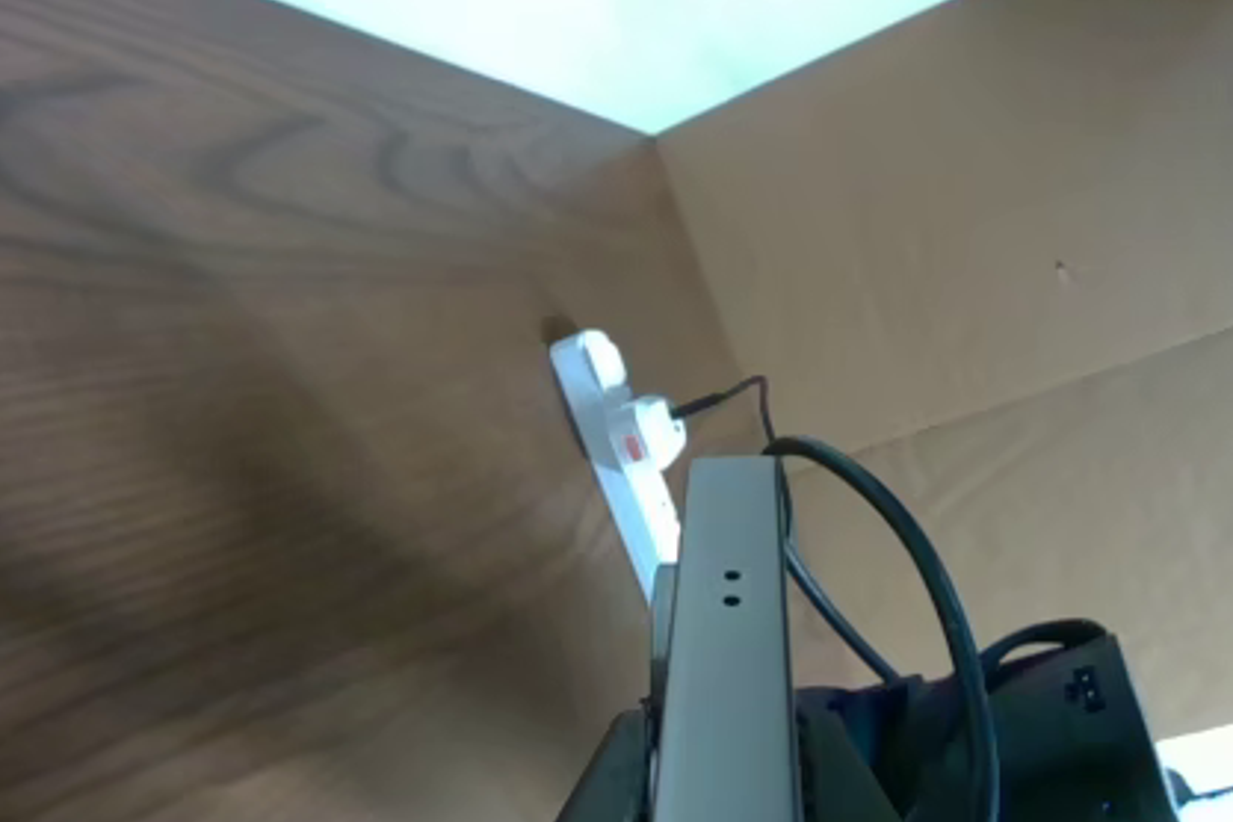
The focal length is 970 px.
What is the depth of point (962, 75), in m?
0.983
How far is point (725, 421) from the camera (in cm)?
99.8
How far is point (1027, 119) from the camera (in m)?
0.973
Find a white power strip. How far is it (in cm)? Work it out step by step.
Position in the image: (628, 427)
Edges: (595, 475), (685, 438)
Size in the image = √((685 − 595)² + (475 − 438)²) = 97 px
Real size ≈ 6.9 cm
Distance = focal length × real size / size in the image = 970 × 6.9 / 97 = 69.0 cm
